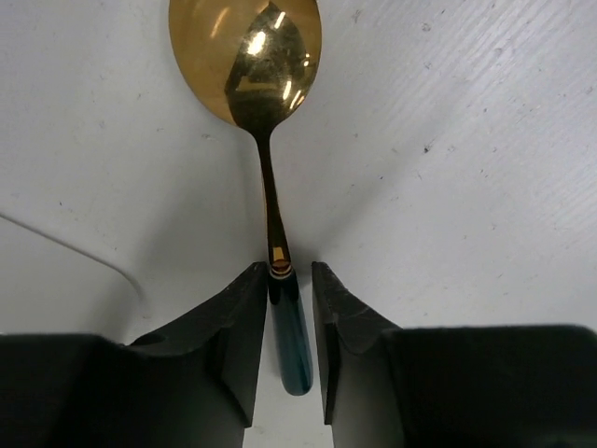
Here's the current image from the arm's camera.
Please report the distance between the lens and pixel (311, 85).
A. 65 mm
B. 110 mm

B.

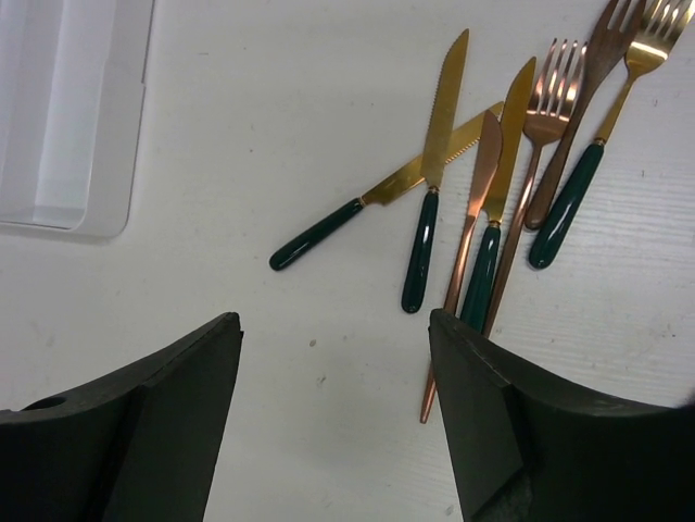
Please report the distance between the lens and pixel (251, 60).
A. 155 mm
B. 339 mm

B.

